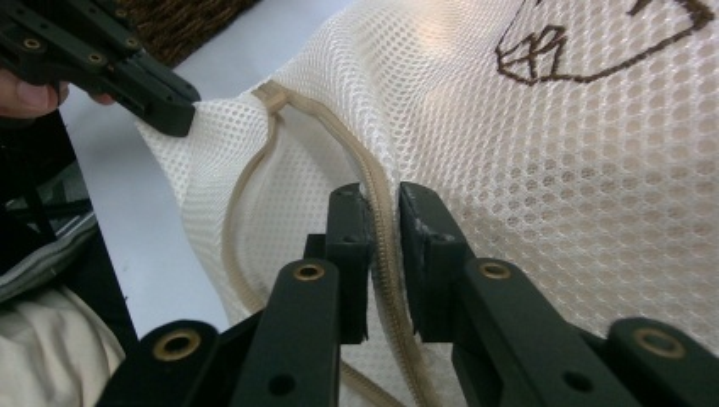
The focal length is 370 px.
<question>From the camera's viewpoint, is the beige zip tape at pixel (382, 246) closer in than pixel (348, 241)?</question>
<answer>no</answer>
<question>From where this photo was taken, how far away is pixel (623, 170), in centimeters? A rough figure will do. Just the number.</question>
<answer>11</answer>
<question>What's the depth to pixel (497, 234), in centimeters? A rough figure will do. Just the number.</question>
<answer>12</answer>
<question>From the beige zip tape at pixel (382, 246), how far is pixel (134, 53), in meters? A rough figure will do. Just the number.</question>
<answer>0.18</answer>
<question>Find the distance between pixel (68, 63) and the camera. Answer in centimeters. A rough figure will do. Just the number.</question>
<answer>17</answer>
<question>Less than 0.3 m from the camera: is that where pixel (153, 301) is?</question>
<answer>yes</answer>
